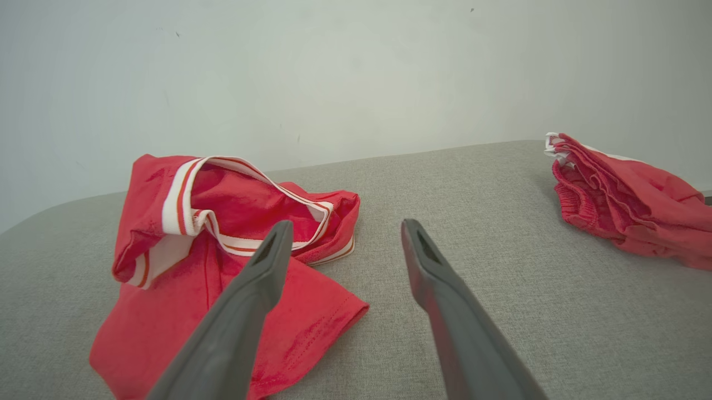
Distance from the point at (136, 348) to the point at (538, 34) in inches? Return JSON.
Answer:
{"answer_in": 29.7}
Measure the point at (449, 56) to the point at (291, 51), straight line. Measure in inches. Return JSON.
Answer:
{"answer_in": 12.5}
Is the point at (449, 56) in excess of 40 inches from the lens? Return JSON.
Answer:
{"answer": false}
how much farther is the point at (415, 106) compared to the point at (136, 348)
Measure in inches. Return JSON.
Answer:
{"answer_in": 16.3}
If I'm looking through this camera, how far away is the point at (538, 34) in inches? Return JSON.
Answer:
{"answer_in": 20.3}
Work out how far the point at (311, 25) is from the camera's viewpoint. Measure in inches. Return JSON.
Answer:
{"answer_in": 20.3}
